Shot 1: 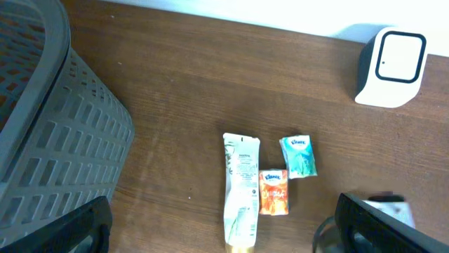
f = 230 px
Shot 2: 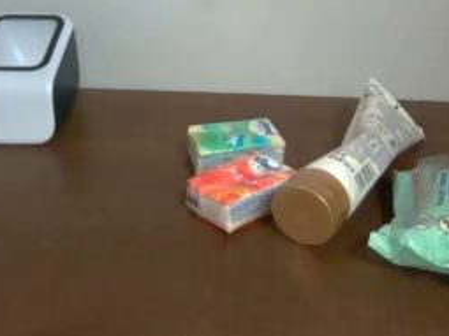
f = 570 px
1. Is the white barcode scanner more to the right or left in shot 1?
Right
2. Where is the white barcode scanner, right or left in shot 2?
Left
